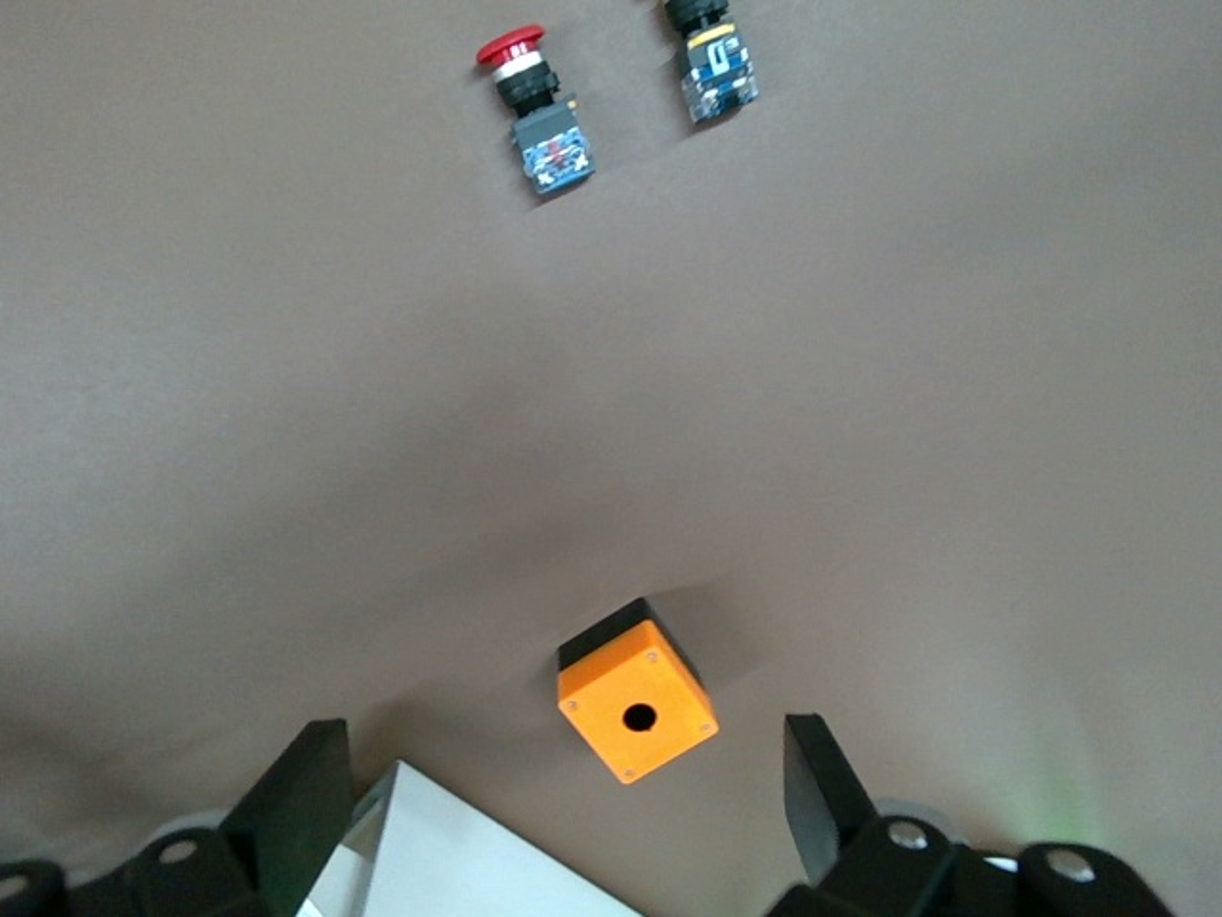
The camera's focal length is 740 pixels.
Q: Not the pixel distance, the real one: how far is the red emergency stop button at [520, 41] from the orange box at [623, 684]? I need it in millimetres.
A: Looks like 359 mm.
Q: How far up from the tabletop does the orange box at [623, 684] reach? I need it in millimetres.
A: It's 61 mm tall.
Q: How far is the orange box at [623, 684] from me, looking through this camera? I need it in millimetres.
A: The camera is 450 mm from the orange box at [623, 684].
